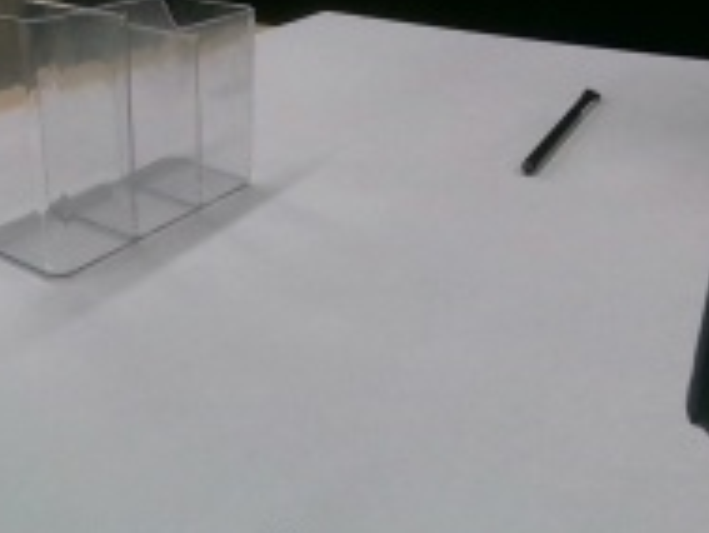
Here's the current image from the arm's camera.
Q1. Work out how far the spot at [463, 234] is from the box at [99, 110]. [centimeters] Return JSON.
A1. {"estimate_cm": 16.3}

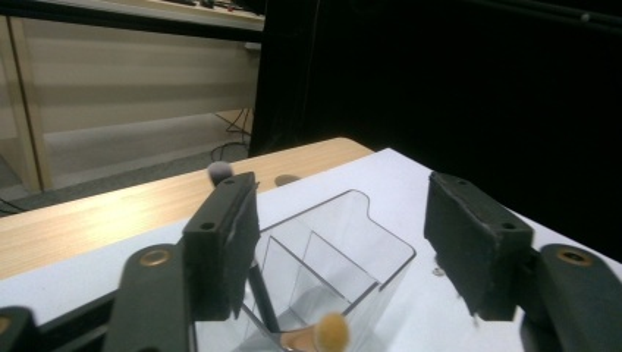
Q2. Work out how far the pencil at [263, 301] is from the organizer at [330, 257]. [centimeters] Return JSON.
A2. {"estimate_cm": 5.7}

